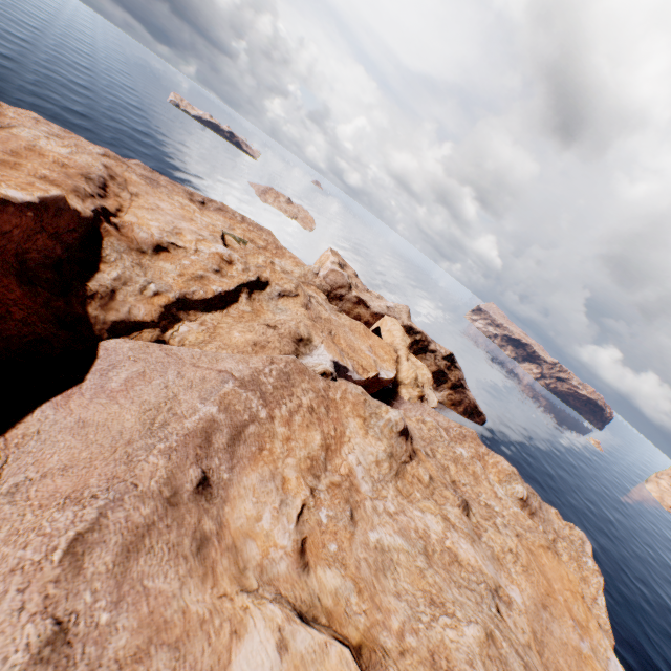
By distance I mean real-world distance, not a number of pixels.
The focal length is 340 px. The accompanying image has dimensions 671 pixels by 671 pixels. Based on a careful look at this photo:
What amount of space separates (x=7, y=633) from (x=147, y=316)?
20075mm

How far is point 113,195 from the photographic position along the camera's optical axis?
3266 centimetres

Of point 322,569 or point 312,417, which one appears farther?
point 312,417

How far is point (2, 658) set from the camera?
343 inches

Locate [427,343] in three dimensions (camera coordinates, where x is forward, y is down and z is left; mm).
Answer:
(72250, 1693, -19756)

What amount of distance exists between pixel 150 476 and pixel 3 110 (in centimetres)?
4027

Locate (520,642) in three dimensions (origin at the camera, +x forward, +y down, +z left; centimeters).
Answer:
(2011, 1838, -1109)

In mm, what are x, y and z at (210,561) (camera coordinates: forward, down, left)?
(13867, 9339, 5179)

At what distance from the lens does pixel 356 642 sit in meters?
15.5

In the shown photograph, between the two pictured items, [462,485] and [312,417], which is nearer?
[312,417]

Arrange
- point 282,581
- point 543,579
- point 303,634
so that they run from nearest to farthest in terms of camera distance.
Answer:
point 303,634
point 282,581
point 543,579

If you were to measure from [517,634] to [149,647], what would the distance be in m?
21.5

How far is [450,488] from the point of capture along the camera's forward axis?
31.0m

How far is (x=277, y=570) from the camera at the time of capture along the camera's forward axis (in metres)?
16.0

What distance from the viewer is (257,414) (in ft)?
70.0

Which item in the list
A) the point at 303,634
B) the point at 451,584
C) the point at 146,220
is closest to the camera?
the point at 303,634

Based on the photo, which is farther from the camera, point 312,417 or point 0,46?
point 0,46

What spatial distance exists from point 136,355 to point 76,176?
17979 millimetres

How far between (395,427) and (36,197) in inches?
1156

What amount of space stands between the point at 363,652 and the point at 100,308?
25.0m

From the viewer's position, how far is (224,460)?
17719 mm

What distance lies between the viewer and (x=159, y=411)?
18.5 m

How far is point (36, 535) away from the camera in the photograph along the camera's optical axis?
37.6ft
